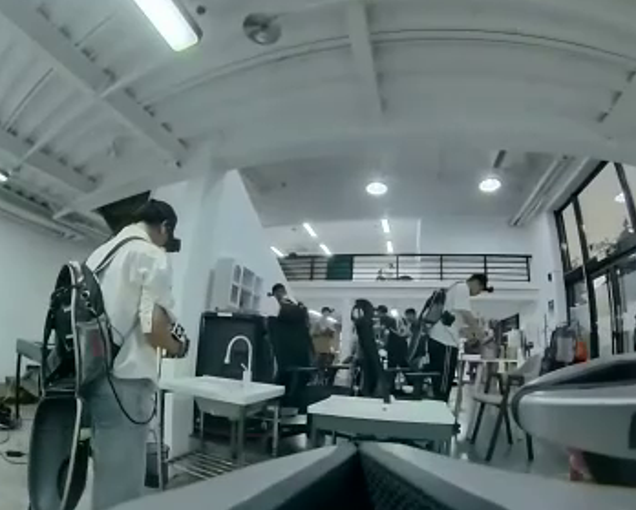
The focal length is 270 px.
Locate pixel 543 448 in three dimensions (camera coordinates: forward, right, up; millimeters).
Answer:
(1327, 1669, -1404)

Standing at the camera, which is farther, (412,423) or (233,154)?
(233,154)

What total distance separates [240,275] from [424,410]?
311.2 centimetres

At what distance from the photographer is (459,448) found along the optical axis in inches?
62.64

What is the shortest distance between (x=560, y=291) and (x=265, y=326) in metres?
6.21

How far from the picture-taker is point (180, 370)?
1.83 m

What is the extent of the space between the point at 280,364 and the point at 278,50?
7.265 feet

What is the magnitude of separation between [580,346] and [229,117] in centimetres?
652.3

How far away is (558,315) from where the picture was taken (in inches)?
177.51

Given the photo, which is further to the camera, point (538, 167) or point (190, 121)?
point (538, 167)

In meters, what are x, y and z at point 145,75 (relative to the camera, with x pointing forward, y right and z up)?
(1.832, -1.325, 1.392)

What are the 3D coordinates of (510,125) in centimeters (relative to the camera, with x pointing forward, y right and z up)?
(164.3, 133.1, 98.2)

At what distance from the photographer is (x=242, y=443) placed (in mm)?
1254

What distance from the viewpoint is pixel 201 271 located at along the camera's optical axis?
220.6 centimetres

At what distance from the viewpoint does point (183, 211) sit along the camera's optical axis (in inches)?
89.02

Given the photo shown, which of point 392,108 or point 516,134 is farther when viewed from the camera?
point 392,108

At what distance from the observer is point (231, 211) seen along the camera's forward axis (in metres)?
4.00

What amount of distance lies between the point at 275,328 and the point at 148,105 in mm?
2166

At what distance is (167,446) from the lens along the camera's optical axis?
156.3 cm

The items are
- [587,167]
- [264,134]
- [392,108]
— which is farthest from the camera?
[587,167]

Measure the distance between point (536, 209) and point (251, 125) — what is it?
260.01 inches

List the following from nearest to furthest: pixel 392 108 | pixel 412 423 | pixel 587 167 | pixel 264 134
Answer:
pixel 412 423 → pixel 392 108 → pixel 264 134 → pixel 587 167

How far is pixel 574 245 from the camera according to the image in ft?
14.96
